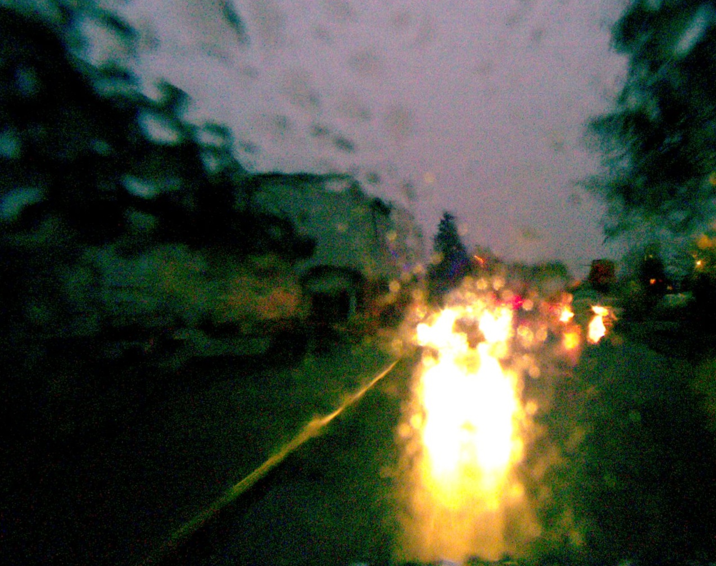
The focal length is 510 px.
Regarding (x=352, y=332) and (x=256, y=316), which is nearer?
(x=256, y=316)

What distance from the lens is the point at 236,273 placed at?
18.7 meters

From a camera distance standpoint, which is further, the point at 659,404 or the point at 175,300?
the point at 175,300

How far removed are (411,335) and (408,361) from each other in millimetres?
9106

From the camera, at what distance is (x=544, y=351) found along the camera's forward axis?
1517 centimetres

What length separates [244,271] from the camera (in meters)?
19.4

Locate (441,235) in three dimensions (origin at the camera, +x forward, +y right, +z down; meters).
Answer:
(76.87, 12.91, -7.21)

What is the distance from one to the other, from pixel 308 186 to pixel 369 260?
6338 mm

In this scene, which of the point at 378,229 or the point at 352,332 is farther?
the point at 378,229

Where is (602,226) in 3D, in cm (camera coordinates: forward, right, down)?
(1917, 974, -230)

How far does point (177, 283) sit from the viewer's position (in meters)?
16.3

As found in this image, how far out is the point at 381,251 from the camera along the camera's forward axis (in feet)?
130

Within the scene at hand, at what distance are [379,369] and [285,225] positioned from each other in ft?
40.0

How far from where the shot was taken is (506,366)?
12.3 m

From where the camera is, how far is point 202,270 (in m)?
16.9

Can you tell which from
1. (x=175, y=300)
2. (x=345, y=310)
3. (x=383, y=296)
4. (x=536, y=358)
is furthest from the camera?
(x=383, y=296)

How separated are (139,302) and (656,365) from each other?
47.1 feet

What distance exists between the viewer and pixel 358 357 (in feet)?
48.3

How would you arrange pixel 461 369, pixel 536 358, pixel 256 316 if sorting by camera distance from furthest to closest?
pixel 256 316
pixel 461 369
pixel 536 358

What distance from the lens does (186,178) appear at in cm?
1744

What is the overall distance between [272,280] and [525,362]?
11856 mm

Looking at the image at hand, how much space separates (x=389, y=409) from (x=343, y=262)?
81.2 feet

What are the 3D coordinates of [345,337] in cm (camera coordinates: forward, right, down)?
(1927, -32, 202)
